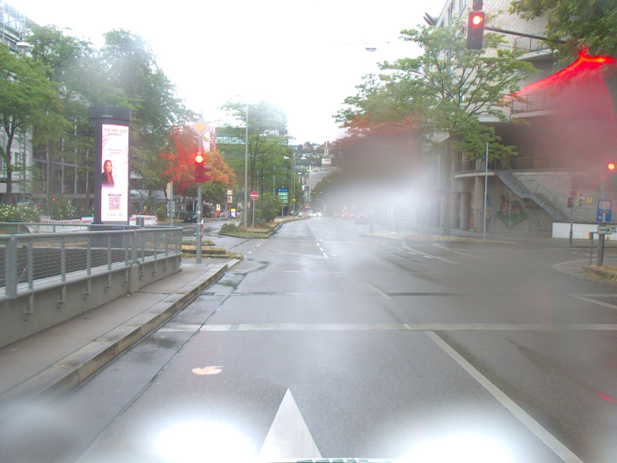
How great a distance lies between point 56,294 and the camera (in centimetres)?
795

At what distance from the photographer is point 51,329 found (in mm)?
7691

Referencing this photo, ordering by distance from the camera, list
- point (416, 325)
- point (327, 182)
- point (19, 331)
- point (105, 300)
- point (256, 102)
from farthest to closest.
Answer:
point (256, 102)
point (327, 182)
point (105, 300)
point (416, 325)
point (19, 331)

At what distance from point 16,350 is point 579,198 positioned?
36.1 meters

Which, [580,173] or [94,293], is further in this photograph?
[580,173]

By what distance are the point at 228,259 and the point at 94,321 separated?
12.9 metres

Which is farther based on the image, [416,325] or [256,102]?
[256,102]

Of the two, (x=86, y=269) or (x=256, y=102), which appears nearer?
(x=86, y=269)

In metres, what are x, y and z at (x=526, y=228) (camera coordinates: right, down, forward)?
(16.97, -0.22, 48.43)

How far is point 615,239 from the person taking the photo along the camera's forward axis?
40069 millimetres

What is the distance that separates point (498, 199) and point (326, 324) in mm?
45178

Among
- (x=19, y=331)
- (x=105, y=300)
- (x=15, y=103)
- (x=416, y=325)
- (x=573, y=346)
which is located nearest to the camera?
(x=19, y=331)

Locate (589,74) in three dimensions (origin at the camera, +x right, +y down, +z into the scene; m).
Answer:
(6.56, -3.49, 14.46)

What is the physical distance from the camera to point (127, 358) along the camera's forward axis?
23.9ft

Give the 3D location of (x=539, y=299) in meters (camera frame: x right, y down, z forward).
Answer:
(4.43, 1.23, 11.89)

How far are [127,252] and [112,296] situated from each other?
94 centimetres

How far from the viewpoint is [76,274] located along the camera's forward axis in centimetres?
864

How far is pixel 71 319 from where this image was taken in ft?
27.9

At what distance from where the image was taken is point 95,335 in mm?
7499

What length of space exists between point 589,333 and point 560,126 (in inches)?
1847

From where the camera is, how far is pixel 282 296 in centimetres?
1243

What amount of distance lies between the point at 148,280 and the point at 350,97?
1614 inches

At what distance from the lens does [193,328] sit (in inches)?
347
